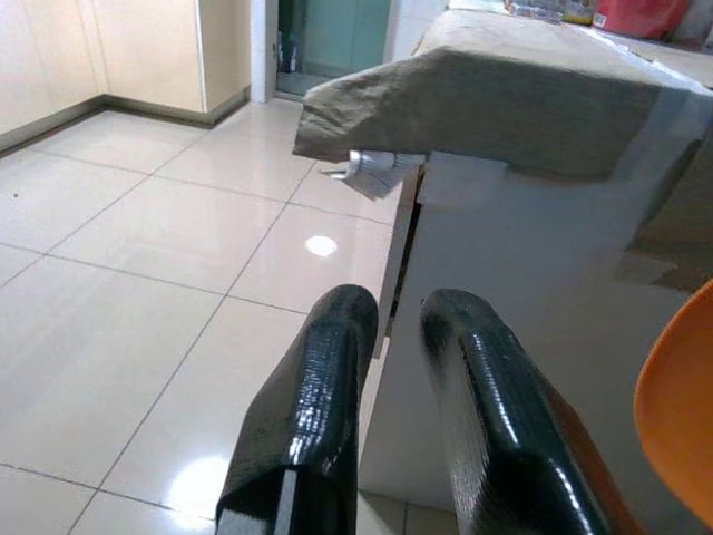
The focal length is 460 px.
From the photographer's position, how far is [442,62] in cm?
38.0

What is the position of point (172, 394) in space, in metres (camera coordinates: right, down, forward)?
(-0.397, 0.261, 0.945)

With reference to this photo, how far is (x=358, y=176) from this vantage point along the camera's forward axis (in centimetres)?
41.6

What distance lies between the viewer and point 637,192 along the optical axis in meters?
0.426

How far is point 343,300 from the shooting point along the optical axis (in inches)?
3.56

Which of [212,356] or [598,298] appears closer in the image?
[598,298]

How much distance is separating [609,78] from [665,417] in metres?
0.275

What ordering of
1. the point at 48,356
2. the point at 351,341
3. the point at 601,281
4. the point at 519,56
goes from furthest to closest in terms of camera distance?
the point at 48,356
the point at 601,281
the point at 519,56
the point at 351,341

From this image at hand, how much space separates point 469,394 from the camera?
0.225 ft

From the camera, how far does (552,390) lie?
0.068 m

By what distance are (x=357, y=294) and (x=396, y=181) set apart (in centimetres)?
35.1

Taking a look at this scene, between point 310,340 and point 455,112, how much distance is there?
1.205 feet

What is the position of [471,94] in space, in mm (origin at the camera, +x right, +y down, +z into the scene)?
(95, -150, 387)

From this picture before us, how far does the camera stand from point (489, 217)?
466 mm

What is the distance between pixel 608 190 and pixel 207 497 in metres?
0.798

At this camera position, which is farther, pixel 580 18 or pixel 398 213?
pixel 580 18

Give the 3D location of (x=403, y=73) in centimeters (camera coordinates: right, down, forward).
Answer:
(3.7, -17.0, 39.0)

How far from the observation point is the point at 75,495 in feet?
2.558

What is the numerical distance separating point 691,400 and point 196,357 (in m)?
0.928

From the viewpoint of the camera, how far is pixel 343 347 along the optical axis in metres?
0.073

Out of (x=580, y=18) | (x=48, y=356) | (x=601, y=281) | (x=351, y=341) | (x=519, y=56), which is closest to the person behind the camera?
(x=351, y=341)

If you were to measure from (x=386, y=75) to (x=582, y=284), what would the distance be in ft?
1.004

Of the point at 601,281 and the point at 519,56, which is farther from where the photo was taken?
the point at 601,281
